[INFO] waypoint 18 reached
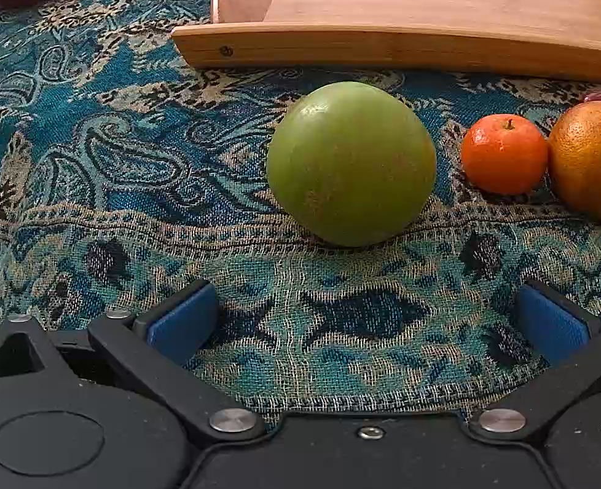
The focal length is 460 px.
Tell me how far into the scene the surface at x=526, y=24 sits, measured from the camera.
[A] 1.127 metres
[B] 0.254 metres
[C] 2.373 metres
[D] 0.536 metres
B
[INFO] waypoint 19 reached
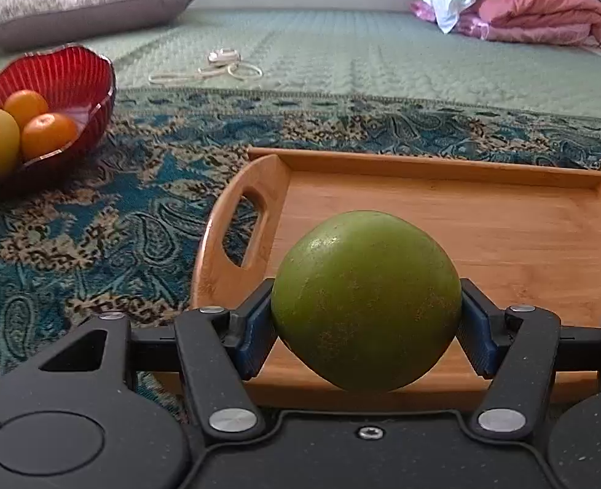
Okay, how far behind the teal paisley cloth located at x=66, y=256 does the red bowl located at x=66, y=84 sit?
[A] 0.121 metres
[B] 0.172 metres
B
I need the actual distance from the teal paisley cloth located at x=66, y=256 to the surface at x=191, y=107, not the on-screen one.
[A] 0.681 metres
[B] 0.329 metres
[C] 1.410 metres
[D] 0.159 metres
B
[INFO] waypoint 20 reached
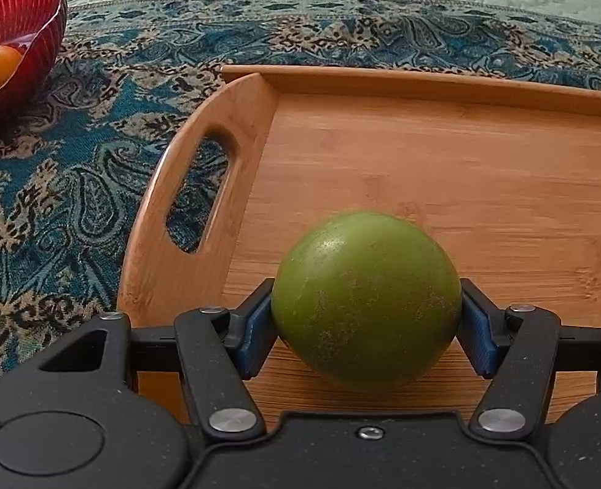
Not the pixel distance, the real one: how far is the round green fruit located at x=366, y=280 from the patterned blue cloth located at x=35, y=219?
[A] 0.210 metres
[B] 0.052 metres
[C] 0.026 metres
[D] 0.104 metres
A
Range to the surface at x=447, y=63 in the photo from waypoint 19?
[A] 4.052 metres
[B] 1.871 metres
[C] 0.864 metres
C
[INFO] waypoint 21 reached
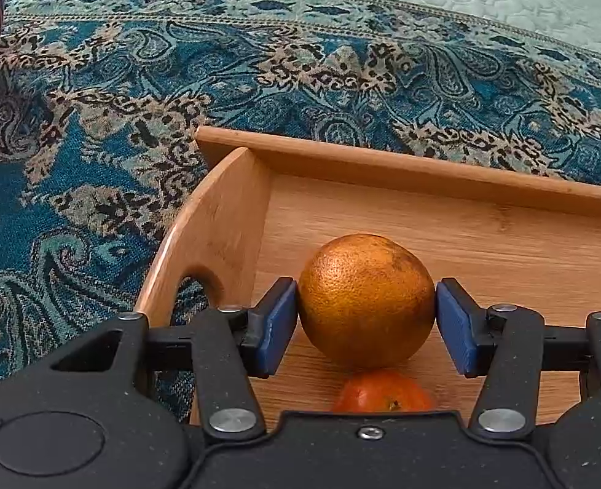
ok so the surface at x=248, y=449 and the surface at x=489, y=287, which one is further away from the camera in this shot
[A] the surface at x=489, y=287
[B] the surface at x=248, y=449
A
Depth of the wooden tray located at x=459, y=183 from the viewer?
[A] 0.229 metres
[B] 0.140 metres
A
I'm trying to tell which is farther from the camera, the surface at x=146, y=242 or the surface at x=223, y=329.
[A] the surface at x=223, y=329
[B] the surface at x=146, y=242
B
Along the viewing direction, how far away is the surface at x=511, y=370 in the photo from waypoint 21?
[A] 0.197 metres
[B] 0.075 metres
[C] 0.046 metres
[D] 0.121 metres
B
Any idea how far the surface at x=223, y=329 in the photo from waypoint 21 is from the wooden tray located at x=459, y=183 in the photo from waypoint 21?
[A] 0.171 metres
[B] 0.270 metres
A
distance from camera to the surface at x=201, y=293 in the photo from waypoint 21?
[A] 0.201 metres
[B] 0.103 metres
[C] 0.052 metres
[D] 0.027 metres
A
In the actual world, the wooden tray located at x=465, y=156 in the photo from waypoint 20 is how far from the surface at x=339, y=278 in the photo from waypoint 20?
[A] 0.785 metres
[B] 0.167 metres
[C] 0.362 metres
B
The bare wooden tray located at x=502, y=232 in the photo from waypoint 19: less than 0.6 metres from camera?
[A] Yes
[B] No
A
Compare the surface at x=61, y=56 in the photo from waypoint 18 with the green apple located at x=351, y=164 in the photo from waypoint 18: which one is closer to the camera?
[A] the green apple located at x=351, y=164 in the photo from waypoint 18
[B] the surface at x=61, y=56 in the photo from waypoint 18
A
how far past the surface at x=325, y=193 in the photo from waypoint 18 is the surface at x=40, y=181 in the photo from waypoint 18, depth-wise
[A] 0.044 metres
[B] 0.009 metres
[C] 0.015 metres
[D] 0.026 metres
A
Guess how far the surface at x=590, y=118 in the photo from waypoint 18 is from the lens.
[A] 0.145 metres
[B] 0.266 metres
A
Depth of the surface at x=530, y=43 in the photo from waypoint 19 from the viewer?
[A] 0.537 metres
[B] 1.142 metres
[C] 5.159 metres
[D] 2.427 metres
B
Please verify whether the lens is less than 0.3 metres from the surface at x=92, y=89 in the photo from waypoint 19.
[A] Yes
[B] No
B
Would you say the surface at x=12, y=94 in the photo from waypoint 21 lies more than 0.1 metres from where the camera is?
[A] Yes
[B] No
A
